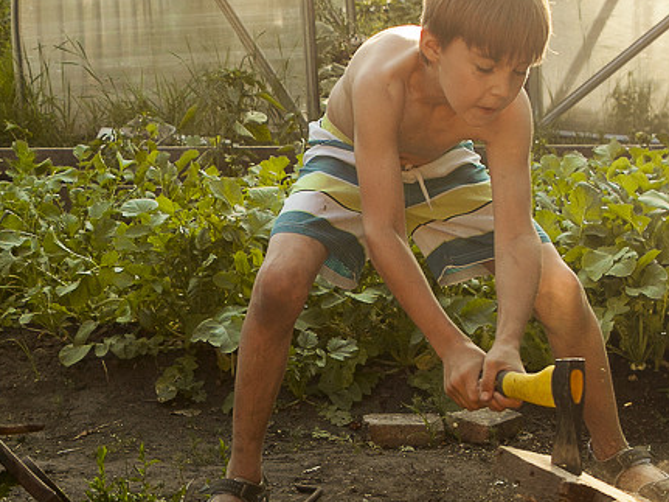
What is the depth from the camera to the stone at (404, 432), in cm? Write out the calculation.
Edges: (365, 430), (445, 430)
True size parallel to the image plane ≈ 25.7 cm
Size in the image = 445 - 365 = 80 px
Focal length ≈ 1380 px
Distance from the camera = focal length × true size / size in the image = 1380 × 25.7 / 80 = 443.3 cm
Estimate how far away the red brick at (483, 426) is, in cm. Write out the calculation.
Edges: (445, 423), (522, 419)
True size parallel to the image plane ≈ 24.5 cm
Size in the image = √((522 - 445)² + (423 - 419)²) = 77 px
Distance from the camera = focal length × true size / size in the image = 1380 × 24.5 / 77 = 439.1 cm
